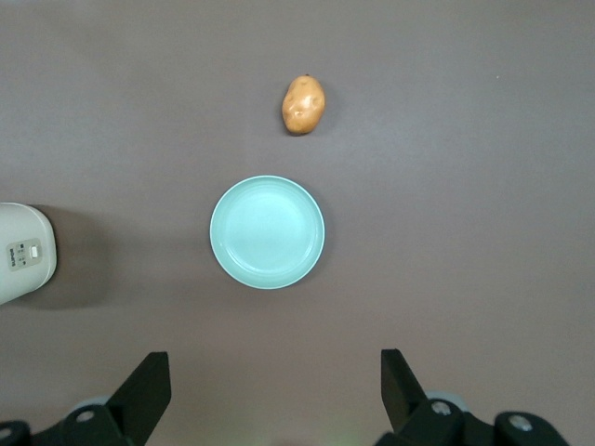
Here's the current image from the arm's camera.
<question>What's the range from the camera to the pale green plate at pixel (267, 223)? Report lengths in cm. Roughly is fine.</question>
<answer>About 63 centimetres.</answer>
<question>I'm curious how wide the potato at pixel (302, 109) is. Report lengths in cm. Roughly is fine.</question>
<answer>Around 7 centimetres, I'd say.</answer>
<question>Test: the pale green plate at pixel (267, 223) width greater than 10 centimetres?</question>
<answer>yes</answer>
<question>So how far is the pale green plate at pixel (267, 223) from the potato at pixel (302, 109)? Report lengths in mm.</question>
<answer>I'd say 202 millimetres.</answer>
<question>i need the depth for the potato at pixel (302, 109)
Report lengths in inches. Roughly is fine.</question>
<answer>22 inches or so.</answer>
